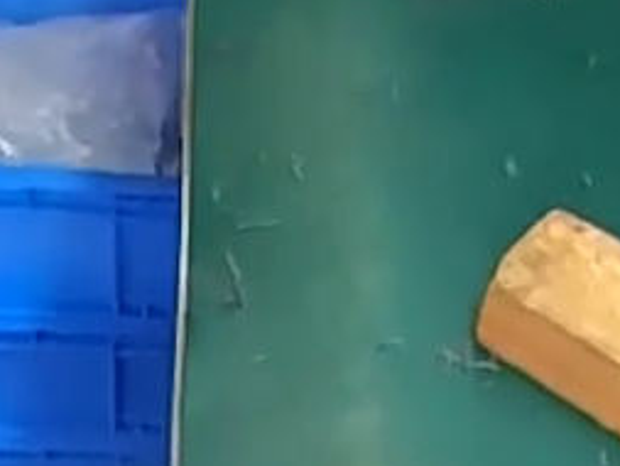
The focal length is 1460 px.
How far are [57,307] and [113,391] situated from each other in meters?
0.07

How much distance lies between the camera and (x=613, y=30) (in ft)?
1.73

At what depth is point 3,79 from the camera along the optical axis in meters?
0.93

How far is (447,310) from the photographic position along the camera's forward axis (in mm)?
397

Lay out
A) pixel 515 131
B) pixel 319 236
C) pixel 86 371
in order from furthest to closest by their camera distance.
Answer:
pixel 86 371, pixel 515 131, pixel 319 236

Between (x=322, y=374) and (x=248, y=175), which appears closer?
(x=322, y=374)

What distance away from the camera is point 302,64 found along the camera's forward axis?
0.49 m

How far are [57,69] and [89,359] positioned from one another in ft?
0.65

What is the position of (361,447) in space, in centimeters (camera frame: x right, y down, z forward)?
(1.3, 5.4, 37.1)

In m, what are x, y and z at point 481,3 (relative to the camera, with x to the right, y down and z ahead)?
(0.064, -0.085, 0.536)

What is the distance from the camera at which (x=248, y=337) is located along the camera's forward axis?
0.39 m

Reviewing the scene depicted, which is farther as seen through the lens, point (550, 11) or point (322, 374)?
point (550, 11)

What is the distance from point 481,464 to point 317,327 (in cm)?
5.8

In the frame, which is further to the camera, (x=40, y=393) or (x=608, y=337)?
(x=40, y=393)

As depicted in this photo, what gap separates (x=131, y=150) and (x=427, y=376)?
49.2 centimetres

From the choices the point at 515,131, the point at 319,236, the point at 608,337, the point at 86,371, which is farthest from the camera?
the point at 86,371

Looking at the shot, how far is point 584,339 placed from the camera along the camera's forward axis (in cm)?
36.6

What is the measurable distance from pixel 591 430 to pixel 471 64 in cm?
16.9

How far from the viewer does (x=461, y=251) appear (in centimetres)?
41.8

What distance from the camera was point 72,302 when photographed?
0.83 m

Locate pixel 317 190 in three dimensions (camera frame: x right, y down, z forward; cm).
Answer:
(0.2, -1.3, 44.0)

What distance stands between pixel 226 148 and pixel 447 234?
79 millimetres

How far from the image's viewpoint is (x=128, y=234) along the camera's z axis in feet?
2.62
